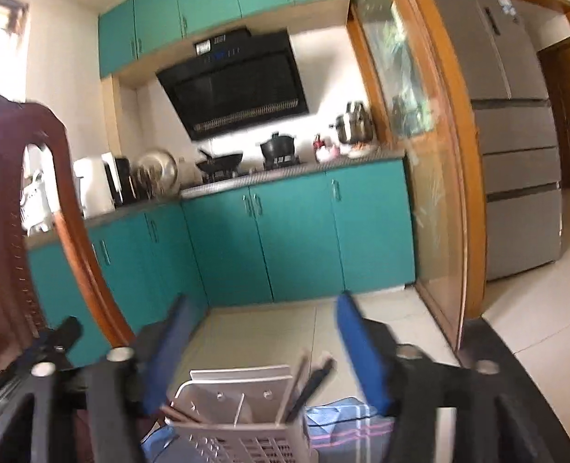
Where in the image can you see a white basket? Write "N/A" for anything that's not in the picture.
x=252, y=448

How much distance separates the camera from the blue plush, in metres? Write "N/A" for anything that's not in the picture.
N/A

How far is the surface at x=158, y=2 from me, looking through this camera, in metres?
From where the picture was taken, the surface at x=158, y=2 is about 1.361 m away.

